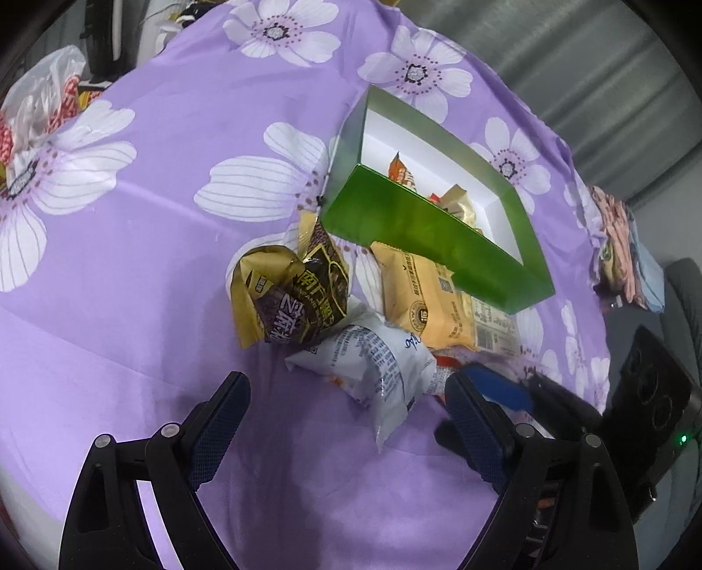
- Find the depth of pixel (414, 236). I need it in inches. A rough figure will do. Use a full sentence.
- Measured from the camera, pixel (414, 236) is 8 inches away.
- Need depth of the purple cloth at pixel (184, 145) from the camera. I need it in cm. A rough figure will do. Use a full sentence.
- Measured from the camera, the purple cloth at pixel (184, 145) is 16 centimeters away.
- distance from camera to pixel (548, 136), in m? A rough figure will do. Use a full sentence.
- Relative to the camera, pixel (548, 136) sits at a depth of 0.39 meters.
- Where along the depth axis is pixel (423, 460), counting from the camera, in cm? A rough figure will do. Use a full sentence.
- Pixel (423, 460) is at a depth of 16 centimeters.
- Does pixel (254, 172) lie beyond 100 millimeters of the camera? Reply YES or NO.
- YES.
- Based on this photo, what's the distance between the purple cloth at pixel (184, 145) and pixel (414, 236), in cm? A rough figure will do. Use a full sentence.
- In the real scene, the purple cloth at pixel (184, 145) and pixel (414, 236) are separated by 20 centimeters, point to point.
